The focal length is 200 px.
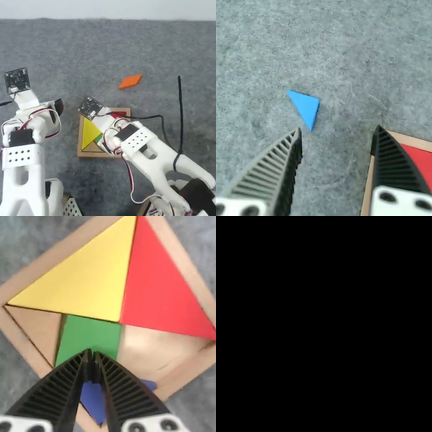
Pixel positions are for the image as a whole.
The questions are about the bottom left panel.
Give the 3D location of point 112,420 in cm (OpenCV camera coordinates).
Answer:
(0.2, 3.8, 8.2)

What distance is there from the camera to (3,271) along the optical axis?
13.0 centimetres

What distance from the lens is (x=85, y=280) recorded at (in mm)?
126

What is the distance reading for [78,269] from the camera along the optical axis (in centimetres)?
12.5

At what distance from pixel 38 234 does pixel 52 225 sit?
0.010 meters

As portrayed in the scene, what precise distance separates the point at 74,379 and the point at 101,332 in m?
0.038

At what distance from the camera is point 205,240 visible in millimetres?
141

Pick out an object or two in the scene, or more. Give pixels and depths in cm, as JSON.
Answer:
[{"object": "red triangle", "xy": [157, 292], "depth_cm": 13.2}, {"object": "yellow triangle", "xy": [86, 283], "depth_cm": 12.6}, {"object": "green square", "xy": [90, 334], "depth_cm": 13.1}]

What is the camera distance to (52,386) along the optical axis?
96 mm

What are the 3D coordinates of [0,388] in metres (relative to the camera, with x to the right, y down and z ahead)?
(-0.073, 0.045, 0.139)

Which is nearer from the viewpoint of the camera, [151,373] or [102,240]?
[102,240]

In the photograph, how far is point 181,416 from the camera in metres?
0.155

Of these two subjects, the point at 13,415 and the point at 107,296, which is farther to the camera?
the point at 107,296

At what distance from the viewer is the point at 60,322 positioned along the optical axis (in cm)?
12.9

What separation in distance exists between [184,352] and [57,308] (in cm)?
9.3

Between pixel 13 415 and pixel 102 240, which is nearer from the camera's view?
pixel 13 415

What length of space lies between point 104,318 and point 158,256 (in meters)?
0.052

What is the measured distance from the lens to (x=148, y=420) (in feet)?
0.244
